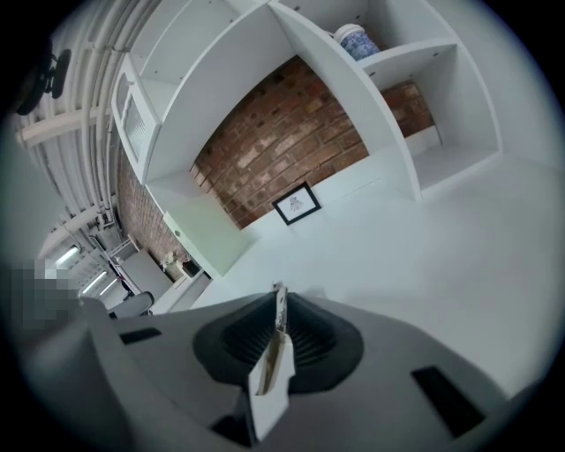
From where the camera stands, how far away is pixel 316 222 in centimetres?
39.6

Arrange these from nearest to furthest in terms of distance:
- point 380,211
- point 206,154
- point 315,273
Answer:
1. point 315,273
2. point 380,211
3. point 206,154

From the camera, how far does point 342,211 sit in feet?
1.14

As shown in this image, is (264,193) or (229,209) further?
(229,209)

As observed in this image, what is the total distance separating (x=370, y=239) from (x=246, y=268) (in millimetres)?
356

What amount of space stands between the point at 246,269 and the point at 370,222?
1.190 ft

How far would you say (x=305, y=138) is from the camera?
0.45 metres

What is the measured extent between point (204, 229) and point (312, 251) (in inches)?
17.26

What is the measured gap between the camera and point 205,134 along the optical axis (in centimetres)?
43.1

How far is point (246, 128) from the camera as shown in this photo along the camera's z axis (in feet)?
1.56

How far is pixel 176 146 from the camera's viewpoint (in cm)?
36.6

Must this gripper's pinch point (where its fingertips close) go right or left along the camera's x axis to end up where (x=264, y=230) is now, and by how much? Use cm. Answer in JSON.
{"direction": "left", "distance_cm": 8.8}

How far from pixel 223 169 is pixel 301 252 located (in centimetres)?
56.9

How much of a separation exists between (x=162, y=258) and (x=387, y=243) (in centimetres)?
236.5

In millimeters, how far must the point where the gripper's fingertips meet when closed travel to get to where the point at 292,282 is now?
132

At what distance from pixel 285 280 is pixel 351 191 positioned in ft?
1.21

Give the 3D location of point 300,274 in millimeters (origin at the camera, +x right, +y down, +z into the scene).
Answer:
(29, 89, 235)

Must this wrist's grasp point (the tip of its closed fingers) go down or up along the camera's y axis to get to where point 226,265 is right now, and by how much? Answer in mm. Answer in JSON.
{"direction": "down", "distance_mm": 107}

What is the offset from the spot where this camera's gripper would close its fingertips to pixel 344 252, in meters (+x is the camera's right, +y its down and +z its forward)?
(0.110, -0.009, 0.109)

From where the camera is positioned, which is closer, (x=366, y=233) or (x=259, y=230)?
(x=366, y=233)

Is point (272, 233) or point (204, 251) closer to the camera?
point (204, 251)

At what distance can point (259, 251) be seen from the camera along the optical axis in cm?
47.7

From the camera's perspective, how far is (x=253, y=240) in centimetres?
65.2

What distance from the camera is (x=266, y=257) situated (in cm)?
39.7

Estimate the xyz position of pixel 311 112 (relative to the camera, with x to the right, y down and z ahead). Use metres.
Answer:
(0.096, -0.416, 0.394)

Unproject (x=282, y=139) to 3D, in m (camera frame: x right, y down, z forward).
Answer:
(-0.008, -0.345, 0.469)

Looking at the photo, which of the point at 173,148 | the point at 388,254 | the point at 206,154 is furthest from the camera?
the point at 206,154
